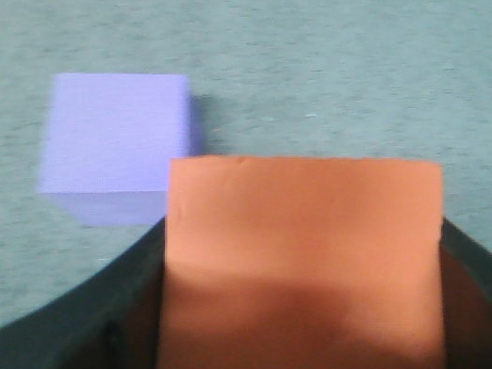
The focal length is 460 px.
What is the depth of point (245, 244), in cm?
9.1
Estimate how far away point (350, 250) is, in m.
0.093
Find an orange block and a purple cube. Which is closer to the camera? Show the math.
Orange block: at (303, 276), depth ≈ 9.1 cm
Purple cube: at (117, 128), depth ≈ 21.5 cm
Comparison: 9.1 < 21.5
Answer: orange block
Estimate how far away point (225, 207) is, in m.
0.093
